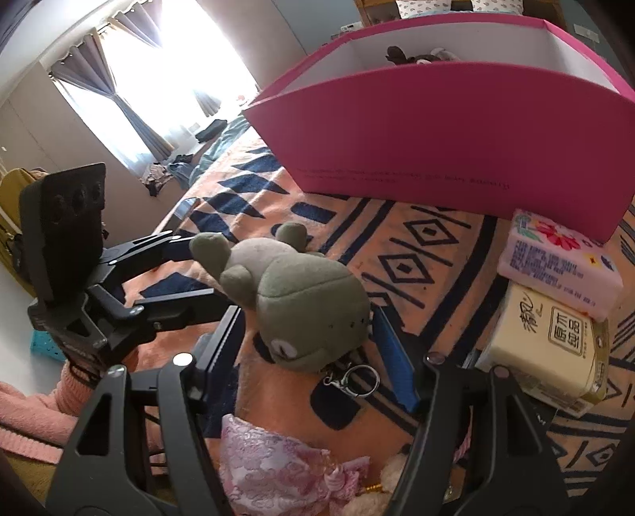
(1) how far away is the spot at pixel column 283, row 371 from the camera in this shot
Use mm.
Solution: 145 mm
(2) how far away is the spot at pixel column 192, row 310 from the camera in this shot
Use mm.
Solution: 104 mm
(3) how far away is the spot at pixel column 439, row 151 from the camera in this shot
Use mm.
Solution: 112 mm
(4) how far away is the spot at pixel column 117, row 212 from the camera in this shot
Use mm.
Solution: 1528 mm
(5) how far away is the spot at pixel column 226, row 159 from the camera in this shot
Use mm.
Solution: 440 mm
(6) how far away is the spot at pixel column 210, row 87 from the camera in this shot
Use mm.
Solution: 1891 mm
